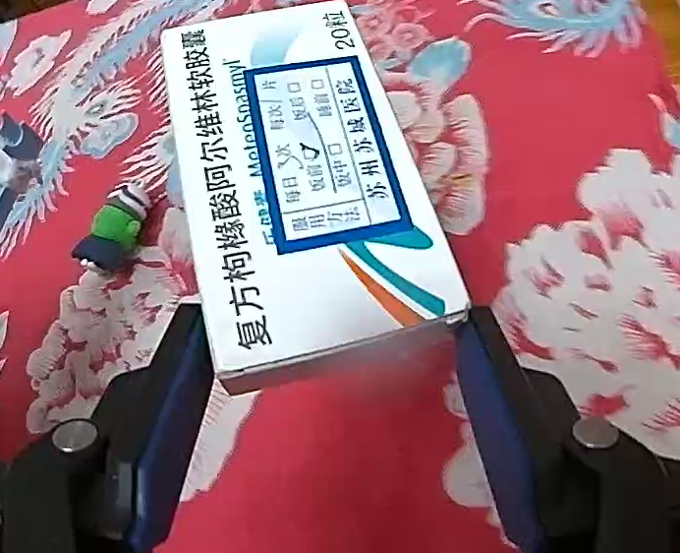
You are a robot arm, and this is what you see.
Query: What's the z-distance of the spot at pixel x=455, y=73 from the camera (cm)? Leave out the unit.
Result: 26.8
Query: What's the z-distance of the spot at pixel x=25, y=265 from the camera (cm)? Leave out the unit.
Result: 28.8
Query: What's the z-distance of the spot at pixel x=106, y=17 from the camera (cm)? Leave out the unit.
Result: 40.7
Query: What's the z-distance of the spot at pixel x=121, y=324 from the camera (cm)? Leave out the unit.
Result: 24.9
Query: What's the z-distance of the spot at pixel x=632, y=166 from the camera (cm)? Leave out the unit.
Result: 21.4
